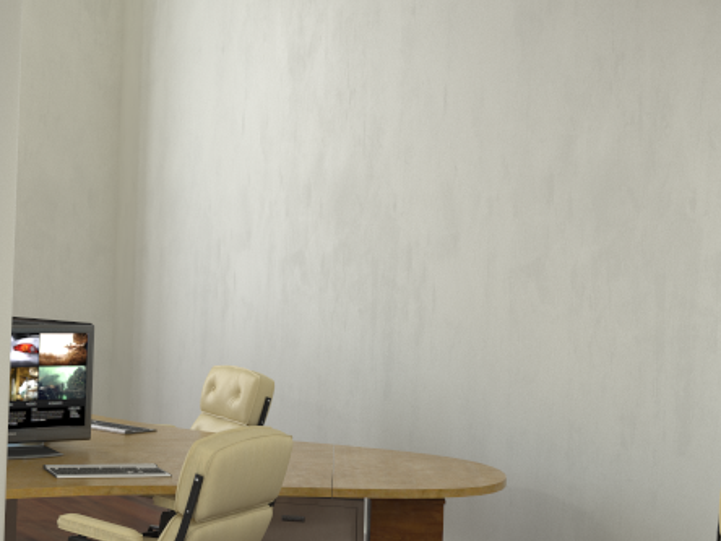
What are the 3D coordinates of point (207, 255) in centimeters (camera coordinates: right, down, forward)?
(-101, -10, 951)

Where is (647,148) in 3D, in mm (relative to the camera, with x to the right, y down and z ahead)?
(1197, -526, 6443)

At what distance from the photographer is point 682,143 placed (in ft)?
20.6

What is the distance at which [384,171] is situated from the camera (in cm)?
795

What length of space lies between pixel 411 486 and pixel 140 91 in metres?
5.29

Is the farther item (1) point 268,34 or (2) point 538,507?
(1) point 268,34

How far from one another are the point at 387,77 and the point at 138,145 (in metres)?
2.98

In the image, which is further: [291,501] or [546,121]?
[546,121]

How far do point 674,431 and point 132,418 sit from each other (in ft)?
16.4

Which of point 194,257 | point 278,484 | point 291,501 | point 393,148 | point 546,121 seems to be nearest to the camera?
point 278,484

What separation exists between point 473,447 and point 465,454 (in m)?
0.07

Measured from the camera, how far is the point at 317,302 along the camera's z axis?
27.7 ft

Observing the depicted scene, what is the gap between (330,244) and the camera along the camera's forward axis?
27.4 ft

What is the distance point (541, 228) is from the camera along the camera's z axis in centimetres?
696

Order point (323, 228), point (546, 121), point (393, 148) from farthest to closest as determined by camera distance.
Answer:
point (323, 228) → point (393, 148) → point (546, 121)

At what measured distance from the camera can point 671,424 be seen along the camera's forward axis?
6322mm

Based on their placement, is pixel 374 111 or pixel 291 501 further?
pixel 374 111

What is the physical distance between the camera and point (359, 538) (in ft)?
19.7

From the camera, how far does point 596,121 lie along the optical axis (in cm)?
668

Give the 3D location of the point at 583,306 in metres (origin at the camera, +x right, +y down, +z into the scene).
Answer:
(0.97, 0.15, 6.73)

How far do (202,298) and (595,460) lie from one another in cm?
360

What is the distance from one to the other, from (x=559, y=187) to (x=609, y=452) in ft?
3.97

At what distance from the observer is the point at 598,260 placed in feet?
21.9
